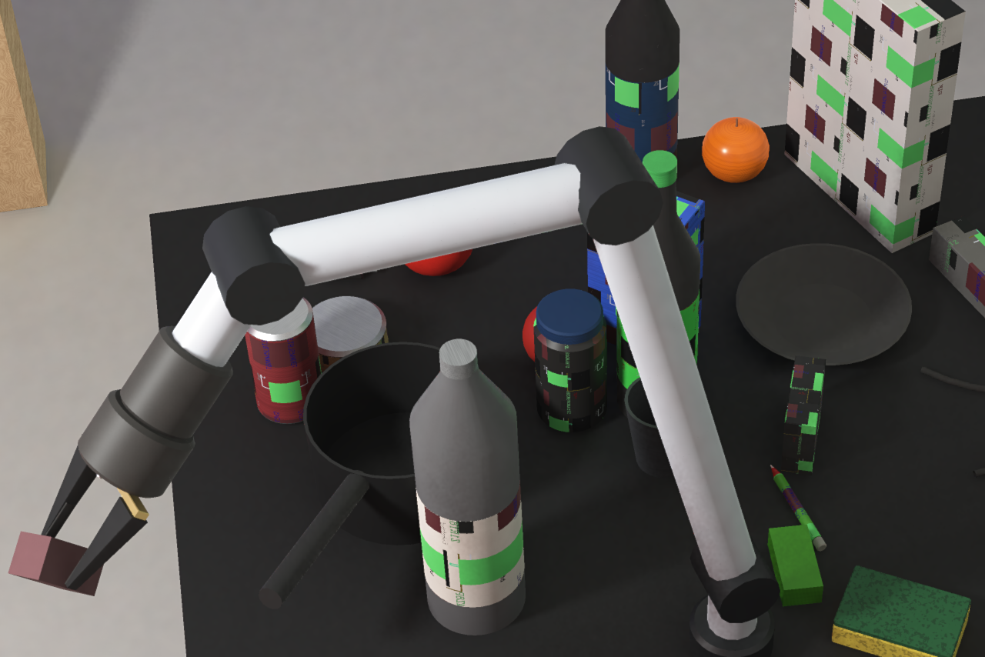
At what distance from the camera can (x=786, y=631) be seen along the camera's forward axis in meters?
1.923

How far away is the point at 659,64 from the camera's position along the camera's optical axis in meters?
2.219

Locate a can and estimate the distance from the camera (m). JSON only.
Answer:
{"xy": [284, 364], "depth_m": 2.059}

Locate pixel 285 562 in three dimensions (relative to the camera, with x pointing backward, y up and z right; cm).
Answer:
(-184.8, -19.7, -17.4)

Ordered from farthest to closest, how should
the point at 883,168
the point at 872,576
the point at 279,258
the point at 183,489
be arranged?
the point at 883,168, the point at 183,489, the point at 872,576, the point at 279,258

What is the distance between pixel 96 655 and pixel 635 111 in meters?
1.033

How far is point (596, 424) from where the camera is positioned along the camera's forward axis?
209.7 centimetres

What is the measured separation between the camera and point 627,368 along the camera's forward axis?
6.762ft

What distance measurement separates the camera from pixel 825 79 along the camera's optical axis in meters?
2.235

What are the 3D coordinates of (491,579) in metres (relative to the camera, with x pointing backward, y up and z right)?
(-1.884, -0.215, -0.001)

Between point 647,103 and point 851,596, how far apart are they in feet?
1.952

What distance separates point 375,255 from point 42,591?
150.2cm

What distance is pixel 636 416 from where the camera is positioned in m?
2.002

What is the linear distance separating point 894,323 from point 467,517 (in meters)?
0.561

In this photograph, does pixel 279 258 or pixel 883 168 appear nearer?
pixel 279 258

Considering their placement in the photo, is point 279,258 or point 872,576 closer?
point 279,258

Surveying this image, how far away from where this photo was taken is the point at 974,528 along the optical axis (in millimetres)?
1995

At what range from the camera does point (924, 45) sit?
6.801 ft

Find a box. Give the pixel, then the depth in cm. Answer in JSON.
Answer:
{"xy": [803, 415], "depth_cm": 200.9}
